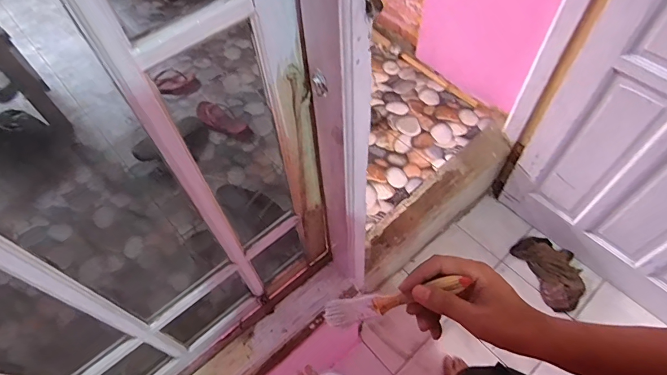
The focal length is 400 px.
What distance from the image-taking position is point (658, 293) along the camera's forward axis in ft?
4.480

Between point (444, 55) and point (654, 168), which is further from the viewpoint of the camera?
point (444, 55)

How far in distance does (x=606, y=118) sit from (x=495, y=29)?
490 mm

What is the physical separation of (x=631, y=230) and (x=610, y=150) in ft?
1.013

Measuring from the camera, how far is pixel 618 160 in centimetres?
122.7

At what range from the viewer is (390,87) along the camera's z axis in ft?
5.556

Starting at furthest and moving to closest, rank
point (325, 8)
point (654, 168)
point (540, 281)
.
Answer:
point (540, 281)
point (654, 168)
point (325, 8)

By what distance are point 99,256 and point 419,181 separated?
3.580 feet

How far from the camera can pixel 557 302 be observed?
145.6cm

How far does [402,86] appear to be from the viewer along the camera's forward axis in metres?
1.690

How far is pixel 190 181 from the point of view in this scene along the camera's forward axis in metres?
0.541

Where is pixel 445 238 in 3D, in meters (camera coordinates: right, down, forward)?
(0.465, 0.210, 1.665)

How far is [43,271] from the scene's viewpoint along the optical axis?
46.6cm

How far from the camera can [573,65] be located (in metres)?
1.159

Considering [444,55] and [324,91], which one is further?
[444,55]

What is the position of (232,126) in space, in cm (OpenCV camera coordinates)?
(-39.1, -23.6, 154.9)

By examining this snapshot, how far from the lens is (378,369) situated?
1.382 m

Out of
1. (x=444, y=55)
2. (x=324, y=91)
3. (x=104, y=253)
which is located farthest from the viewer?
(x=444, y=55)

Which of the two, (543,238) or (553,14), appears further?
(543,238)

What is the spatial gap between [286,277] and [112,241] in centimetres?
72.5

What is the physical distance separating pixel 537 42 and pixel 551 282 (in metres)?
0.853

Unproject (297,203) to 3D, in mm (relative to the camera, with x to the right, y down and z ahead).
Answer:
(-71, 32, 798)

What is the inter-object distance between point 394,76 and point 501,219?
2.447 ft
